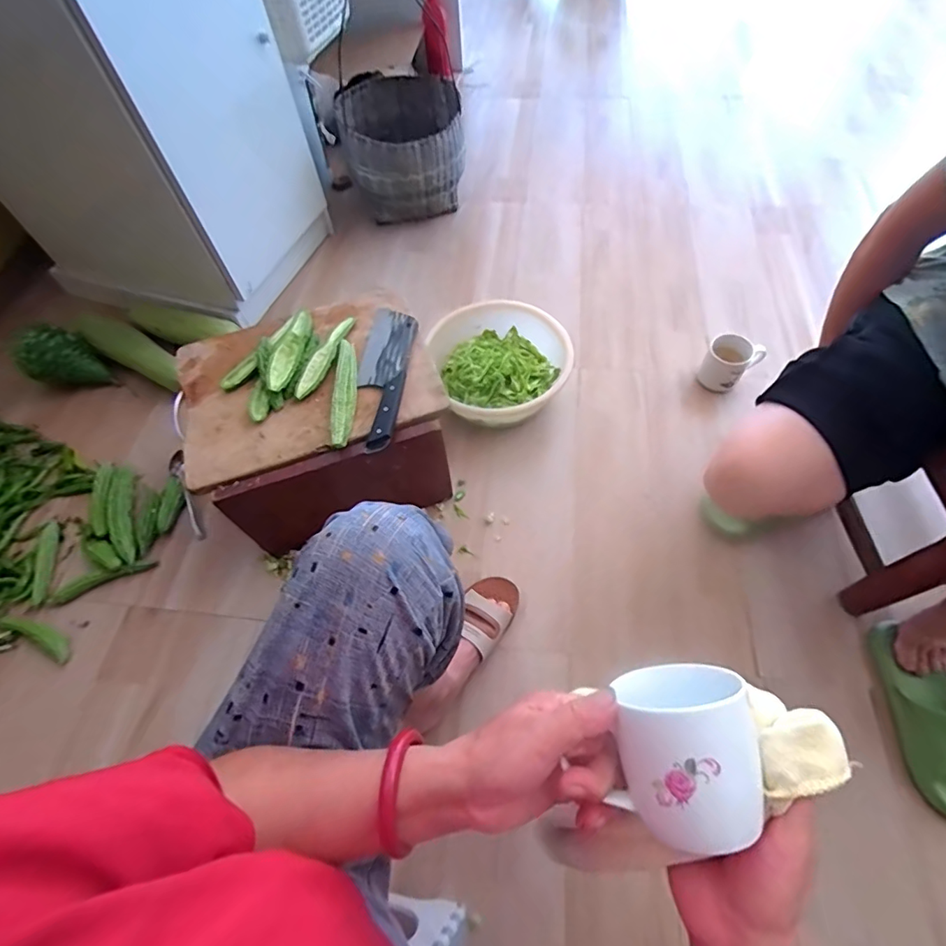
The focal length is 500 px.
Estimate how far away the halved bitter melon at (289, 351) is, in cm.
80.4
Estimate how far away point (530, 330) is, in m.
0.98
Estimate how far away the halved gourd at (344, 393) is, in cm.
77.2
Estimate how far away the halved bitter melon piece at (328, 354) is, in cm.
81.8
